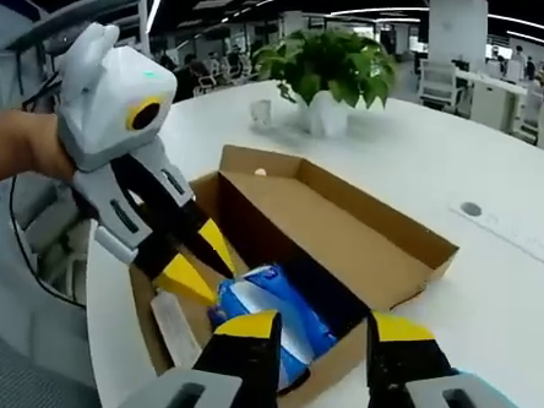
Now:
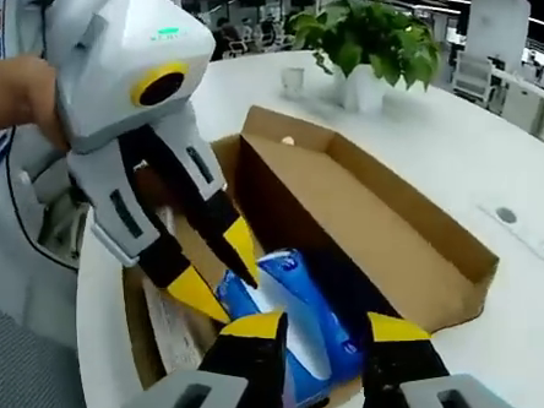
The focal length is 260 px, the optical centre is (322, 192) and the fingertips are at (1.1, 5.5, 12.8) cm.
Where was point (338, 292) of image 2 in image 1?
[315, 293]
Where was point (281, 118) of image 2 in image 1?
[252, 152]
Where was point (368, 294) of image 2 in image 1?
[340, 292]
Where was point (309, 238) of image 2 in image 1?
[284, 251]
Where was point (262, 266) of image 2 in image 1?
[248, 279]
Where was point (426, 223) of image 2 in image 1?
[390, 227]
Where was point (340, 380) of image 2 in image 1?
[319, 357]
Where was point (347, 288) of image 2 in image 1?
[322, 289]
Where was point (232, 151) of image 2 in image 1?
[211, 186]
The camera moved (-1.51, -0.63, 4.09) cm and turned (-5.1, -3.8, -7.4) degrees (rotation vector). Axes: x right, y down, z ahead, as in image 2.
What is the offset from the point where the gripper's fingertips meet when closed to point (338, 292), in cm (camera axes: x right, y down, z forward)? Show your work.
Same point in image 1: (315, 293)
Lens distortion: small
Corrected for the turn = (315, 293) rotated by (5.1, 3.8, 7.4) degrees = (321, 267)
Disparity in y = 267 - 292 = -25 px
Pixels from centre = 267 - 192 = 75 px
Depth = (focal length · move down - pixels from centre · move ahead) / disparity = (260 · (-0.63) - 75 · 4.09) / (-25) = (-163.8 - 306.75) / (-25) = -470.55 / (-25) = 18.8 cm
Right of the camera ≈ 1.2 cm
Down from the camera ≈ 7.7 cm
Offset = (right, down, depth) - fingertips = (1.2, 7.7, 18.8) - (1.1, 5.5, 12.8) = (0.1, 2.2, 6.0) cm
Between the fingers? no
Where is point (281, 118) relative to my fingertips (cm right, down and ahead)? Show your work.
Same point in image 1: (252, 152)
Lens distortion: small
Corrected for the turn = (252, 152) rotated by (5.1, 3.8, 7.4) degrees = (276, 121)
Disparity in x = 276 - 281 = -5 px, too small to triangulate
Estimated depth ≈ 33.6 cm
Right of the camera ≈ -5.5 cm
Down from the camera ≈ -10.0 cm
Offset = (right, down, depth) - fingertips = (-5.5, -10.0, 33.6) - (1.1, 5.5, 12.8) = (-6.6, -15.5, 20.8) cm
Between the fingers? no
